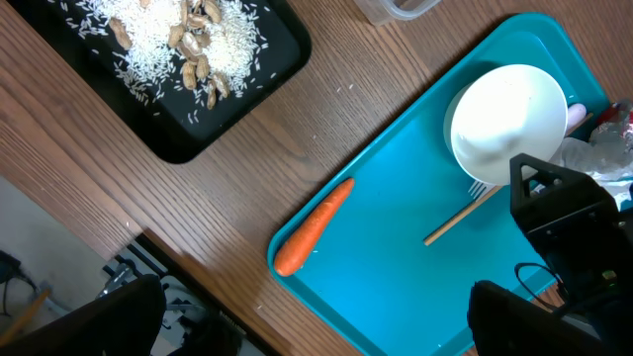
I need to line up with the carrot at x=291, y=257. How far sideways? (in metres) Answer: 0.03 metres left
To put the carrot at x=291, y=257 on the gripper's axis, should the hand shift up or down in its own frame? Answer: down
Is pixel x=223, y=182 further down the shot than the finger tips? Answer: no
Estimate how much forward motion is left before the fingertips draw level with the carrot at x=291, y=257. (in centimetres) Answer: 21 centimetres
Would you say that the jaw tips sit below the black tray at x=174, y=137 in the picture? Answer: yes
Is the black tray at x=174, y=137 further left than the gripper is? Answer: yes
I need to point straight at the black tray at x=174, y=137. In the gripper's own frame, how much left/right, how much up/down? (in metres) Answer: 0.15 metres left; 0.04 metres down
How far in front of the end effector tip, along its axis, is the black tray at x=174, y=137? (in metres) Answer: 0.26 metres
